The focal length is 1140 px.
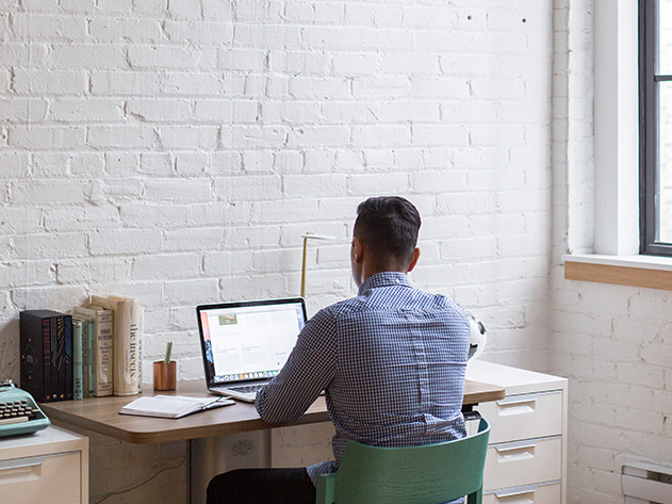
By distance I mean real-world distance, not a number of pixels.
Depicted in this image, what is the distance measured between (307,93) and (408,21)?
1.63ft

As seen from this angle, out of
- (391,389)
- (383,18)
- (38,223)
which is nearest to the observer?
(391,389)

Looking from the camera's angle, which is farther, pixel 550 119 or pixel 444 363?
pixel 550 119

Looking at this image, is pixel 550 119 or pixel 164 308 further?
pixel 550 119

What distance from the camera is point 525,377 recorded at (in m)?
3.83

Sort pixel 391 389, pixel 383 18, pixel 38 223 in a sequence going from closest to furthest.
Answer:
pixel 391 389 → pixel 38 223 → pixel 383 18

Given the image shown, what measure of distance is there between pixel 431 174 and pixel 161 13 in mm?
1157

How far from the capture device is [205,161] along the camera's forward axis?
359 centimetres

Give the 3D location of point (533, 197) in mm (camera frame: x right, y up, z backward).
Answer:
(759, 209, -4354)

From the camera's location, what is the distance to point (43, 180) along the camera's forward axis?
3308 millimetres

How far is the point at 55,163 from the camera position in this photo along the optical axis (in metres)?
3.33

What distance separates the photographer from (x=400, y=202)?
2.96 m

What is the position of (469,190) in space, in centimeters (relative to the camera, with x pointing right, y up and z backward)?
(49, 23, -418)

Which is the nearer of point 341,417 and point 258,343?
point 341,417

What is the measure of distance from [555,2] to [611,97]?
43 centimetres

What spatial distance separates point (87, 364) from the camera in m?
3.25

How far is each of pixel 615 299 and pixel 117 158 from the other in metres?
1.92

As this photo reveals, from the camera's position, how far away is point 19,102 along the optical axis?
3261 mm

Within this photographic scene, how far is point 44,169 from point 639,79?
2.27 meters

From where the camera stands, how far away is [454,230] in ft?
13.6

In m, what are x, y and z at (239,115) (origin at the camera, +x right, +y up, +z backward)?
(-0.31, 0.43, -3.64)

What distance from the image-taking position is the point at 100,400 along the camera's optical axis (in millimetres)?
3213

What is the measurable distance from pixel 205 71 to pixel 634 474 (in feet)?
6.92
